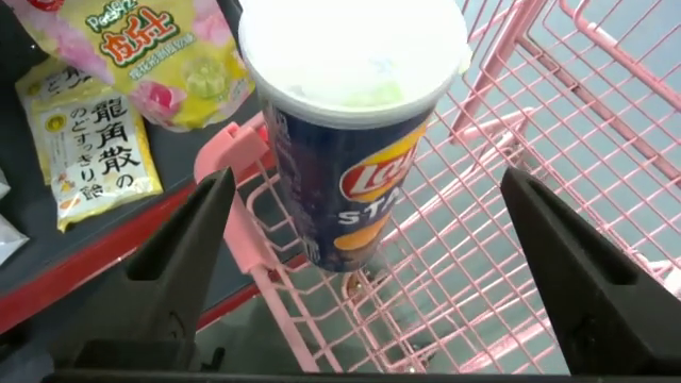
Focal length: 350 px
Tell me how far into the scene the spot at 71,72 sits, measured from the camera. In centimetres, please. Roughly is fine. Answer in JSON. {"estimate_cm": 48}
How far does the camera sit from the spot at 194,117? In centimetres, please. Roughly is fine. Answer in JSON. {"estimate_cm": 44}
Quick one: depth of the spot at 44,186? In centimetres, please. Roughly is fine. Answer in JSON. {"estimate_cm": 45}
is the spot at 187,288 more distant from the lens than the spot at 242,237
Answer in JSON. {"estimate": false}
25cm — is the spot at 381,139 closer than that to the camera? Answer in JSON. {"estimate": true}
